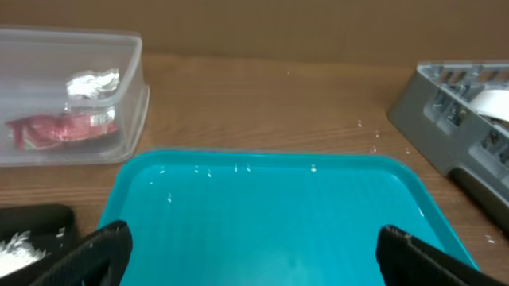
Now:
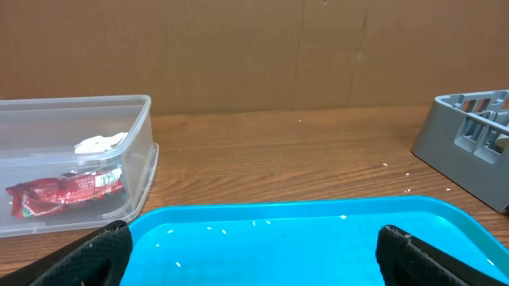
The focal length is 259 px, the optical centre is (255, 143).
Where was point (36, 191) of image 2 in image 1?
[34, 126]
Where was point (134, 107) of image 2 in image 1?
[125, 48]
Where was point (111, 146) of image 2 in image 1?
[103, 88]
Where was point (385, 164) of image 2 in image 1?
[360, 125]
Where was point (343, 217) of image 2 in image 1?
[313, 170]
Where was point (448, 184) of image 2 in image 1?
[409, 148]
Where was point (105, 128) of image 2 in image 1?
[95, 63]
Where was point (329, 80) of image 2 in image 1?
[323, 33]
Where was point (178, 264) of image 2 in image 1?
[169, 199]
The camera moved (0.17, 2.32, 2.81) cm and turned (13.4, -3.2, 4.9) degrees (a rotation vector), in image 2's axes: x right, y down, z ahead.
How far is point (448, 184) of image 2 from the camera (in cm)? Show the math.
Match in image 1: (409, 148)
Lens distortion: small
Corrected for the turn = (409, 148) rotated by (-13.4, 3.2, -4.9) degrees = (436, 196)
Parallax in x = 436 - 448 = -12 px
Pixels from centre = 436 - 255 = 181 px
Depth = (focal length × move right - pixels from centre × move ahead) / parallax = (259 × 0.17 - 181 × 2.81) / (-12) = (44.03 - 508.61) / (-12) = -464.58 / (-12) = 38.7 cm
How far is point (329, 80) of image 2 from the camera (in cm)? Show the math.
Match in image 1: (323, 33)
Lens distortion: small
Corrected for the turn = (323, 33) rotated by (-13.4, 3.2, -4.9) degrees = (327, 92)
Parallax in y = 92 - 80 = 12 px
Pixels from centre = 92 - 143 = -51 px
Depth = (focal length × move down - pixels from centre × move ahead) / parallax = (259 × 2.32 - (-51) × 2.81) / 12 = (600.88 - (-143.31)) / 12 = 744.19 / 12 = 62.0 cm
